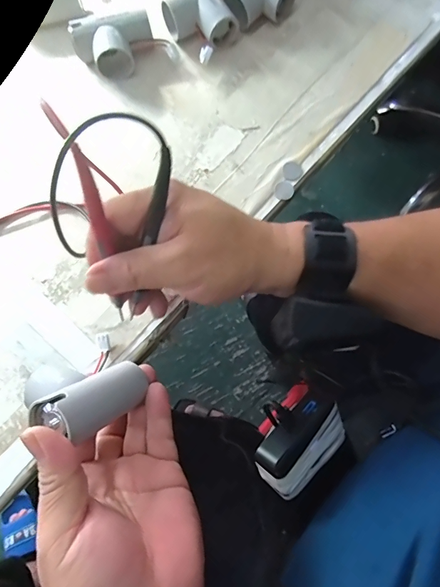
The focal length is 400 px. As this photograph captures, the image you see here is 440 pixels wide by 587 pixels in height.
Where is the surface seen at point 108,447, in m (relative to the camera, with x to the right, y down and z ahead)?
(-0.082, 0.113, 0.294)

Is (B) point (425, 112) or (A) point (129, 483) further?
(B) point (425, 112)

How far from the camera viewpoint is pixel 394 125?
120.7cm

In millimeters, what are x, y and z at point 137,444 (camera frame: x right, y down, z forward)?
(-57, 105, 280)

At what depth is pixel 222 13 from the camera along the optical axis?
380 millimetres

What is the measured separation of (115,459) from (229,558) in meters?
0.15

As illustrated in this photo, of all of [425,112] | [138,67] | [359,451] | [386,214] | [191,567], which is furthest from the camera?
[386,214]

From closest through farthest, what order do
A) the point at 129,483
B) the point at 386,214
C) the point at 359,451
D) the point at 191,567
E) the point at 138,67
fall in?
the point at 191,567 < the point at 129,483 < the point at 359,451 < the point at 138,67 < the point at 386,214

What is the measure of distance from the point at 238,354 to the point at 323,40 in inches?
30.94

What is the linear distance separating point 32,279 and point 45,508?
0.19 meters

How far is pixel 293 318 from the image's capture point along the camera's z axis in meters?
0.26

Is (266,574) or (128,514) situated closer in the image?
(128,514)

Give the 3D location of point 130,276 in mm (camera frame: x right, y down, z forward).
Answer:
(-55, -11, 246)

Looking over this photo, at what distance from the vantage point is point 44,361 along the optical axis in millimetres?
316

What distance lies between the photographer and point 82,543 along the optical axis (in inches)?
7.71

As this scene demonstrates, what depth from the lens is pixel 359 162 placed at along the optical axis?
4.249 ft

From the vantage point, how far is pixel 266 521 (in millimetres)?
362

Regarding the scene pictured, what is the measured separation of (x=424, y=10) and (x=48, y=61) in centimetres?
39.3

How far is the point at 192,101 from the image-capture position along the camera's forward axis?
0.39 metres

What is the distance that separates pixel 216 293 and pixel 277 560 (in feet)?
0.82

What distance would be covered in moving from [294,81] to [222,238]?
23.1 cm

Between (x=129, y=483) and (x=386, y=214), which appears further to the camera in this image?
(x=386, y=214)

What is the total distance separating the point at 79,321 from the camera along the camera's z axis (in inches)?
12.77
